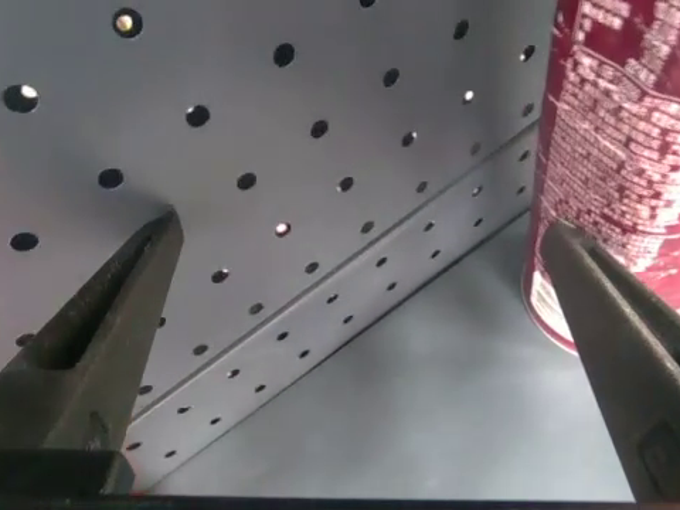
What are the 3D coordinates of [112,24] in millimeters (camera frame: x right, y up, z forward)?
(-43, 43, 85)

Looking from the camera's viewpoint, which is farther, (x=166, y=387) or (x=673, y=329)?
(x=166, y=387)

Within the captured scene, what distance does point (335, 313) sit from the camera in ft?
0.637

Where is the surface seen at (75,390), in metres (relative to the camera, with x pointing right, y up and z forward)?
(-0.043, -0.022, 0.074)

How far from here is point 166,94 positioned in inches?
3.88

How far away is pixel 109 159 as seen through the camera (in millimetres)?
102

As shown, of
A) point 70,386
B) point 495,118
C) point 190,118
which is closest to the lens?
point 70,386

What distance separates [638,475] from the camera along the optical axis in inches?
3.49

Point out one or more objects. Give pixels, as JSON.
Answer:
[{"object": "back can", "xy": [665, 142]}]

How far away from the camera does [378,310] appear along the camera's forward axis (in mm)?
212

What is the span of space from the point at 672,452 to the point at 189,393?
152 millimetres

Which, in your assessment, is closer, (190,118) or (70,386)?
(70,386)

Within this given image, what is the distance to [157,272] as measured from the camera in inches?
4.36

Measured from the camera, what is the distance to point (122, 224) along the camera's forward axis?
11.5 centimetres

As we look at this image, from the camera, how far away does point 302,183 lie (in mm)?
137

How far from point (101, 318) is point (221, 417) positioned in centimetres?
12.5

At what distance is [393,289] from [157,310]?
11.7 centimetres

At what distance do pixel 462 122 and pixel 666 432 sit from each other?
0.106 meters
